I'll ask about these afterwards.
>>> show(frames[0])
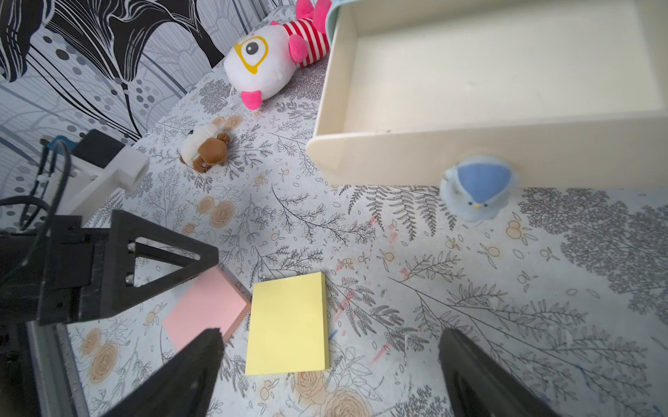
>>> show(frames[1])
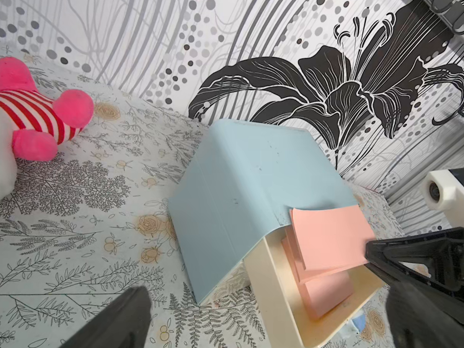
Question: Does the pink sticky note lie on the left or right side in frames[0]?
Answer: Left.

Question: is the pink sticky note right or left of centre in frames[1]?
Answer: Right.

